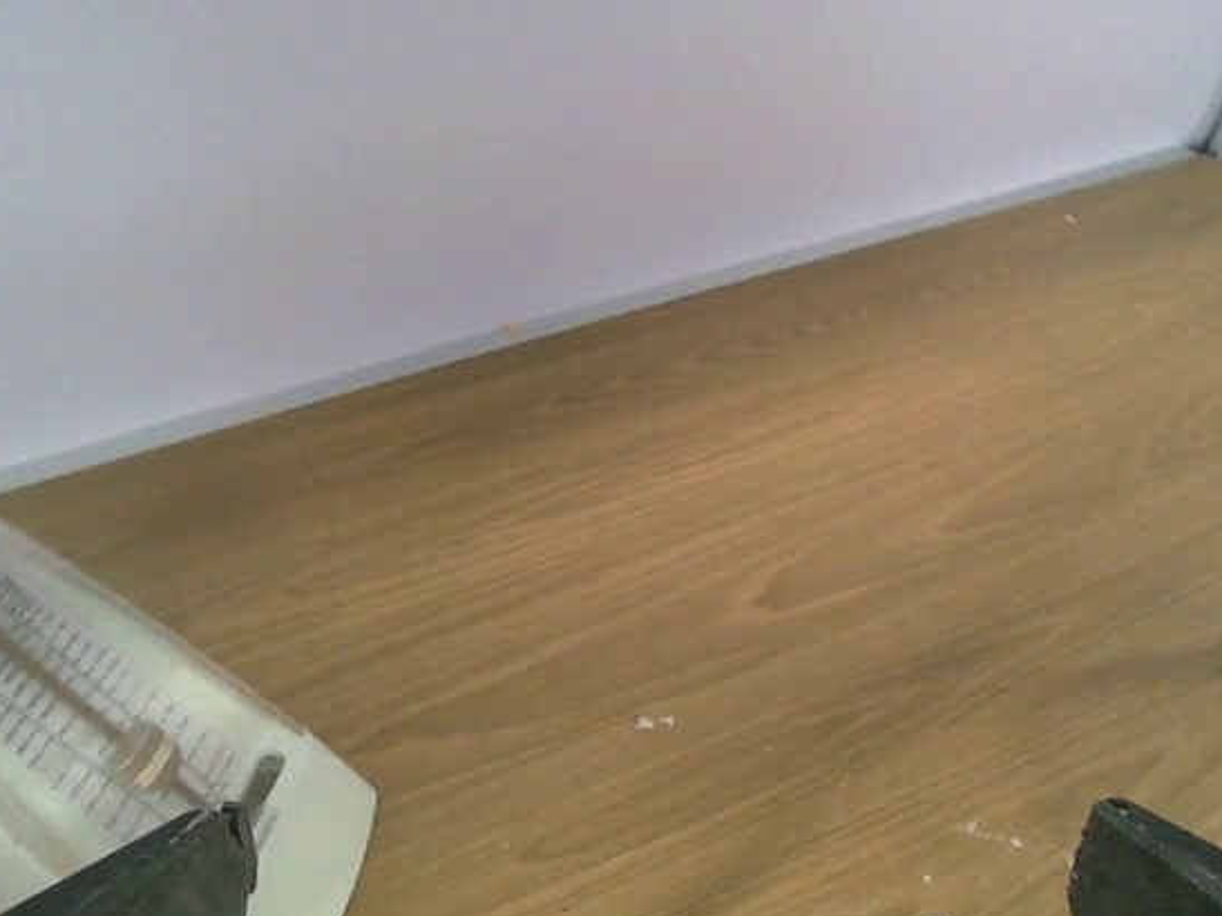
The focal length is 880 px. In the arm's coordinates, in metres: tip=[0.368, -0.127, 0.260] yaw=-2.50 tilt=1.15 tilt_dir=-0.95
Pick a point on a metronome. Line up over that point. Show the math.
Metronome: at (92, 747)
Spot straight below the gripper: below the picture
Offset right in the picture ≈ -0.139 m
Offset up in the picture ≈ 0.069 m
Picture right, in the arm's axes = (cos(yaw), sin(yaw)) = (cos(-2.50), sin(-2.50)) = (-0.801, -0.598)
Picture up, in the arm's axes = (-sin(yaw), cos(yaw)) = (0.598, -0.801)
Move = offset right * picture right + offset up * picture up = -0.139 * (-0.801, -0.598) + 0.069 * (0.598, -0.801) = (0.153, 0.028) m
Goal = tip + move = (0.368, -0.127) + (0.153, 0.028) = (0.521, -0.099) m
Length of the move = sqrt(0.153^2 + 0.028^2) = 0.156 m
Lined up before moving (within 0.02 m)? 0.156 >= 0.02, so no
